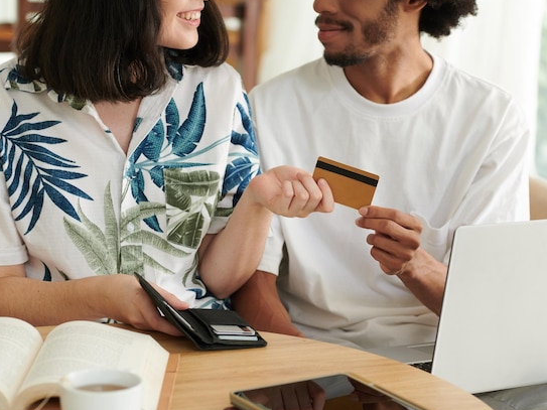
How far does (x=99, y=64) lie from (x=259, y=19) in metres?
3.19

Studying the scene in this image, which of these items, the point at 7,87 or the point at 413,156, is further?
the point at 413,156

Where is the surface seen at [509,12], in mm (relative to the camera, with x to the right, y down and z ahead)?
(855, -698, 3333)

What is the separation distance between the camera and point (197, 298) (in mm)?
1703

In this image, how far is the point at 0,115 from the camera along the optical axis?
5.15 ft

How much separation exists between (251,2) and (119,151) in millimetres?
3093

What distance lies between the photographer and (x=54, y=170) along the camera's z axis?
1.57 metres

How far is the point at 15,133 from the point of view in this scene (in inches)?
61.9

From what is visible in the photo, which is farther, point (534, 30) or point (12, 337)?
point (534, 30)

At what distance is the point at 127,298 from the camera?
1.36 metres

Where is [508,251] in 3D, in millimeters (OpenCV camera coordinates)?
(338, 67, 1323)

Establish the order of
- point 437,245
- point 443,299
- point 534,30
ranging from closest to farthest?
point 443,299 → point 437,245 → point 534,30

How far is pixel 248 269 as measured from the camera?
67.0 inches

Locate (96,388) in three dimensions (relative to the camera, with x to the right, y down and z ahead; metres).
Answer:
(-0.18, 0.18, 0.91)

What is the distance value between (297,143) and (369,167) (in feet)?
0.52

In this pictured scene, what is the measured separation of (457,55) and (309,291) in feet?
5.91

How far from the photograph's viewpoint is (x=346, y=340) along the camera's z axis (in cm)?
183

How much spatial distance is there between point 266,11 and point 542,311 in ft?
11.3

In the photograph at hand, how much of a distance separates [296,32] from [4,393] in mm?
2880

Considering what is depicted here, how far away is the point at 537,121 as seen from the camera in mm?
3970

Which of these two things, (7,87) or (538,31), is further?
(538,31)

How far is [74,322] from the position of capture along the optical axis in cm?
119

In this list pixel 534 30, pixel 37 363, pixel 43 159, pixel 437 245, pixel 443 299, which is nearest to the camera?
pixel 37 363
